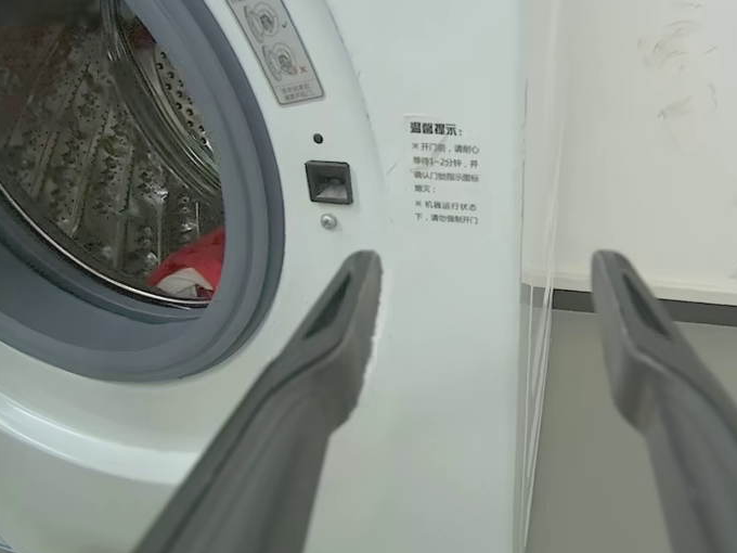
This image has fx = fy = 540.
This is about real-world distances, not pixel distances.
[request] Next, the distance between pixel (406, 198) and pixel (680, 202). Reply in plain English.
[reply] The distance of pixel (406, 198) from pixel (680, 202) is about 69.7 cm.
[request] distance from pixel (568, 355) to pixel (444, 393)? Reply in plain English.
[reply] Taking depth into account, pixel (568, 355) and pixel (444, 393) are 60.8 cm apart.
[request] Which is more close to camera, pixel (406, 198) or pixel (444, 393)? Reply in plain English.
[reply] For pixel (406, 198) versus pixel (444, 393), closer to the camera is pixel (406, 198).
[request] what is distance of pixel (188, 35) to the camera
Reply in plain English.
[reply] The distance from the camera to pixel (188, 35) is 26.1 cm.
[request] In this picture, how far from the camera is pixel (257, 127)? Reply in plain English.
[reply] Seen from the camera, pixel (257, 127) lies at a depth of 27.7 cm.
